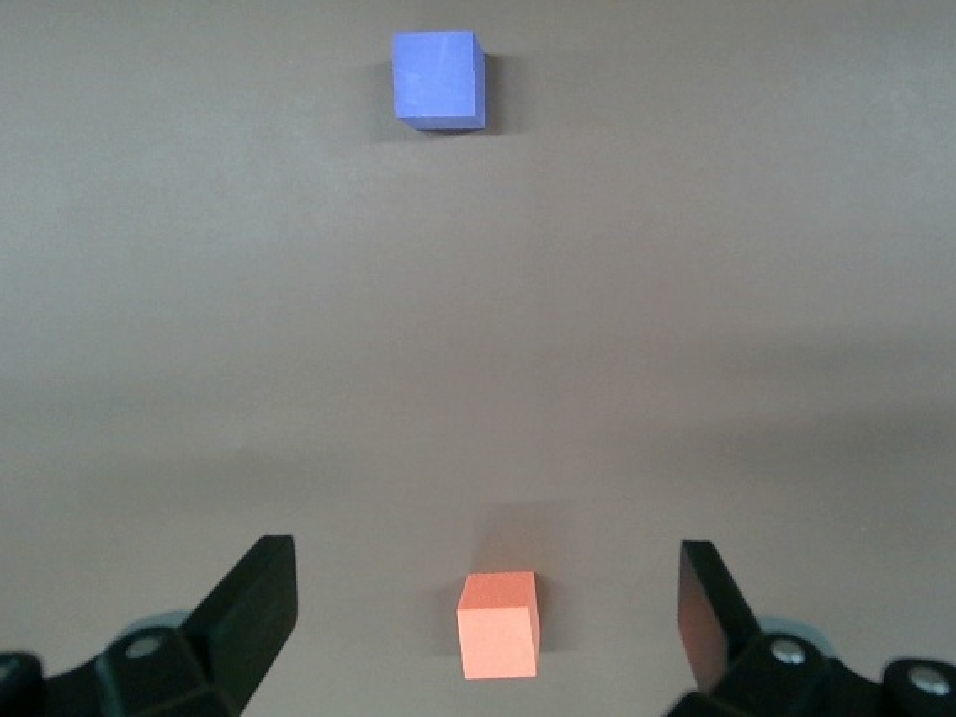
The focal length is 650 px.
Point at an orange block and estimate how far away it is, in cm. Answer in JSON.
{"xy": [495, 611], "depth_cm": 52.8}
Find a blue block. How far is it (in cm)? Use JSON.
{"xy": [440, 68], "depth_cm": 47.0}
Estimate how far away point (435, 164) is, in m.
0.54
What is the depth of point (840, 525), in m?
0.56
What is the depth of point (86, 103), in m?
0.54
